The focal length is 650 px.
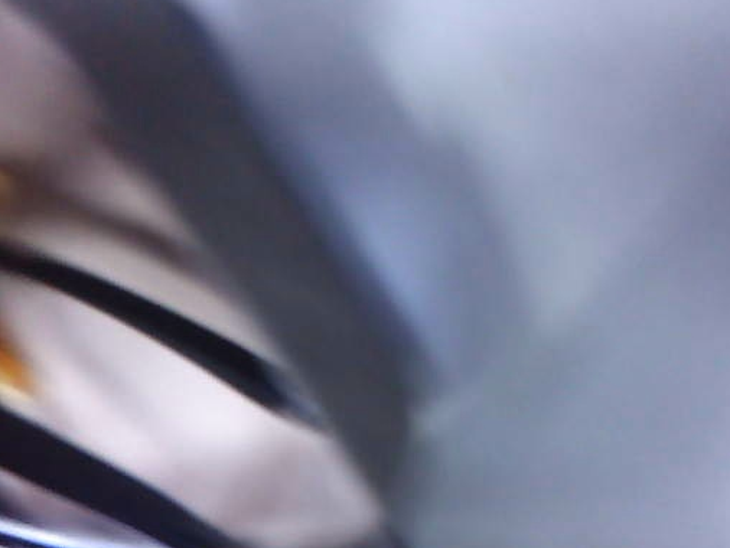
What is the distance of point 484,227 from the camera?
0.214 feet

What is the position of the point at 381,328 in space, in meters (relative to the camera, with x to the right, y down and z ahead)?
(0.002, 0.006, 0.078)

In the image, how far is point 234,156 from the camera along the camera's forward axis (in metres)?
0.070

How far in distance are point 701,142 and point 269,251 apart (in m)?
0.043

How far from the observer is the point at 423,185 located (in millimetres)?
66

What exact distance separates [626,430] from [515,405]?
12 millimetres

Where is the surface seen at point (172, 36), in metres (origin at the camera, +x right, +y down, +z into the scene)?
(-0.019, -0.024, 0.068)

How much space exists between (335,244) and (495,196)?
0.066 ft

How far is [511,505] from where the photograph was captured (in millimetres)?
84

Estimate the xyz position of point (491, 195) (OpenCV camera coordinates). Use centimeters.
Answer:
(1.2, -0.8, 6.3)

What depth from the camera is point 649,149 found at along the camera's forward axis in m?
0.055

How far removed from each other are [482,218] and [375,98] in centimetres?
1.6

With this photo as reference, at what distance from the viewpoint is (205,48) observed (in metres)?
0.068

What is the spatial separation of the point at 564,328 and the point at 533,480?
0.078ft

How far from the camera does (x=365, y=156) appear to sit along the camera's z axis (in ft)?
0.221

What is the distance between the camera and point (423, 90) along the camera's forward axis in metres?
0.061

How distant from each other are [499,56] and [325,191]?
0.078ft

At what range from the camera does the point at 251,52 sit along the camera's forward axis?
2.63 inches
